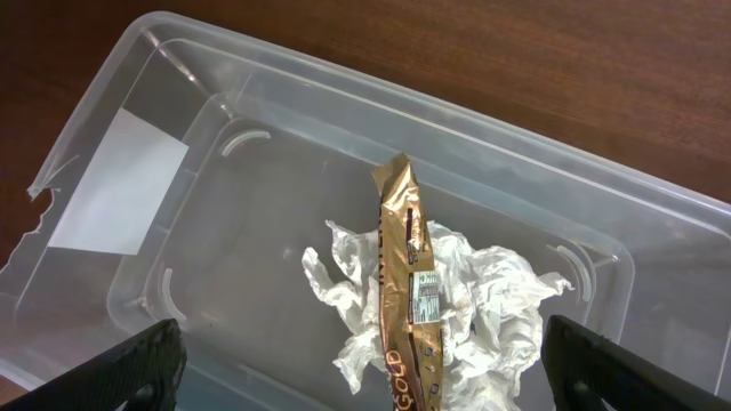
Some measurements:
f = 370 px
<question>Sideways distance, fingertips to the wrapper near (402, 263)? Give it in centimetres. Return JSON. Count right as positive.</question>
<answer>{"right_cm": 2.1}</answer>
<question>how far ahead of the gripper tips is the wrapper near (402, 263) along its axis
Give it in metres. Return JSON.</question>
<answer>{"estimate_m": 0.105}</answer>
